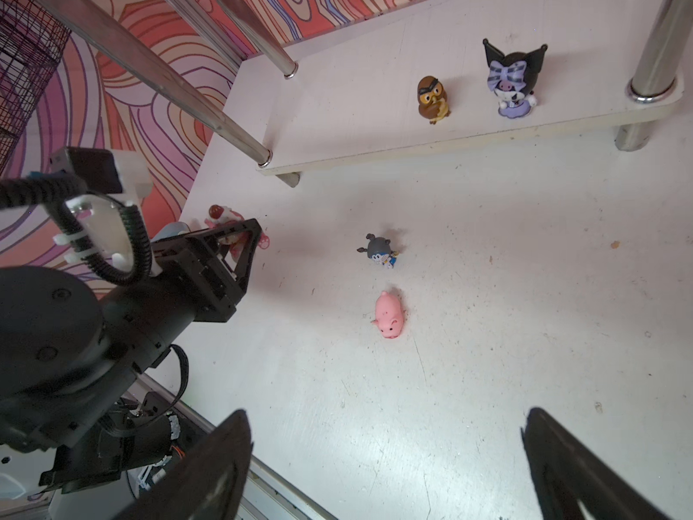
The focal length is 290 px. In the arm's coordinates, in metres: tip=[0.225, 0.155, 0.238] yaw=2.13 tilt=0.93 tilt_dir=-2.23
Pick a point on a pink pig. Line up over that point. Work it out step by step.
Pink pig: at (389, 319)
Where the gripper would land: (486, 401)
Offset right in the image: about -0.094 m
Offset up in the image: about 0.079 m
Image right, in the arm's axes = (cos(yaw), sin(yaw)) = (cos(2.13), sin(2.13)) = (-0.531, 0.848)
Image up, in the arm's axes = (-sin(yaw), cos(yaw)) = (-0.848, -0.531)
Move = offset right * image right + offset up * image up = -0.094 * (-0.531, 0.848) + 0.079 * (-0.848, -0.531) = (-0.017, -0.122) m
Target = tip + move = (0.225, 0.155) + (-0.017, -0.122) = (0.208, 0.033) m
Length of the move = sqrt((-0.017)^2 + (-0.122)^2) = 0.123 m
Lined up before the move (within 0.02 m)? 0.123 >= 0.02, so no
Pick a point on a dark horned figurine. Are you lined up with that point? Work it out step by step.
Dark horned figurine: at (513, 83)
Where the gripper would land: (486, 401)
Offset right in the image: about 0.067 m
Offset up in the image: about 0.234 m
Image right, in the arm's axes = (cos(yaw), sin(yaw)) = (cos(2.13), sin(2.13)) = (-0.531, 0.848)
Image up, in the arm's axes = (-sin(yaw), cos(yaw)) = (-0.848, -0.531)
Move = offset right * image right + offset up * image up = 0.067 * (-0.531, 0.848) + 0.234 * (-0.848, -0.531) = (-0.234, -0.067) m
Target = tip + move = (0.225, 0.155) + (-0.234, -0.067) = (-0.009, 0.088) m
Length of the move = sqrt((-0.234)^2 + (-0.067)^2) = 0.243 m
Lined up (within 0.02 m)? 0.243 >= 0.02, so no
